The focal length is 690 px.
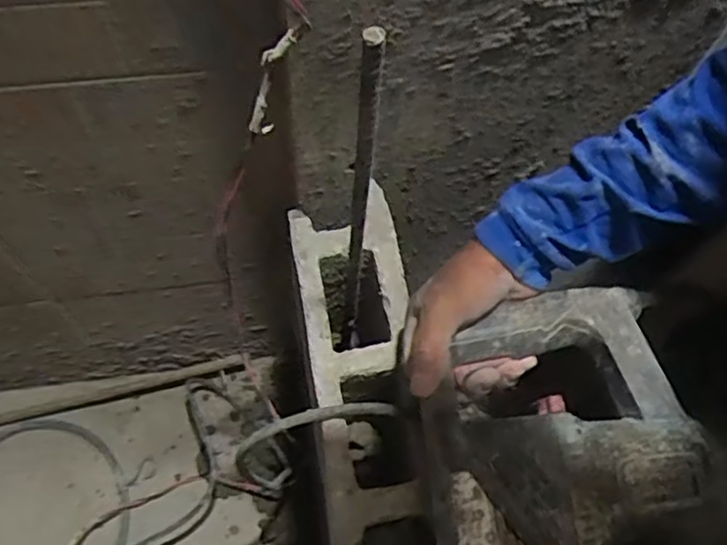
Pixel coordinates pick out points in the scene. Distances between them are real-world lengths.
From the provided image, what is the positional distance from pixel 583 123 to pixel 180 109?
0.363 metres

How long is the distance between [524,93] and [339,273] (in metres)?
0.232

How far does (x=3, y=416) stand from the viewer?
3.799ft

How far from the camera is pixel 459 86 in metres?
0.559

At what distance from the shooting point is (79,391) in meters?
1.174

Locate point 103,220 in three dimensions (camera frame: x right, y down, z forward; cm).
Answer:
(-27.3, -5.4, 72.1)

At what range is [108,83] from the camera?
1.805 ft

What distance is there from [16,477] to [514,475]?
99.3 cm

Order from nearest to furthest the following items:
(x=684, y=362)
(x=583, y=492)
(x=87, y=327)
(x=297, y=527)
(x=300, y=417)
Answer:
(x=583, y=492), (x=300, y=417), (x=684, y=362), (x=87, y=327), (x=297, y=527)

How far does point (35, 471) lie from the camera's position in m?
1.145

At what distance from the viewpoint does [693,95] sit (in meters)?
0.397

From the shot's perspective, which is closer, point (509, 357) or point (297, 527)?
point (509, 357)

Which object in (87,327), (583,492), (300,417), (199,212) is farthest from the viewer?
(87,327)

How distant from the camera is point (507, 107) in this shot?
0.598 meters

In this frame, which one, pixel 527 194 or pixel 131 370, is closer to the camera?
pixel 527 194

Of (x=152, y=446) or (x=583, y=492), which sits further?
(x=152, y=446)

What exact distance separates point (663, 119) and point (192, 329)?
0.807 m

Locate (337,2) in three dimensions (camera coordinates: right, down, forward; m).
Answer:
(-0.017, -0.181, 0.461)

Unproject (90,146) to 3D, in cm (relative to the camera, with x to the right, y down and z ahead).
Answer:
(-24.6, -11.3, 61.9)

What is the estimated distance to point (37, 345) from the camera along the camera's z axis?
1021 mm

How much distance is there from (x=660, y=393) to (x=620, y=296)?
71 mm

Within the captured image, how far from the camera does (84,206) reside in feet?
2.279

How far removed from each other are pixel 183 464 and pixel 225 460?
69 mm
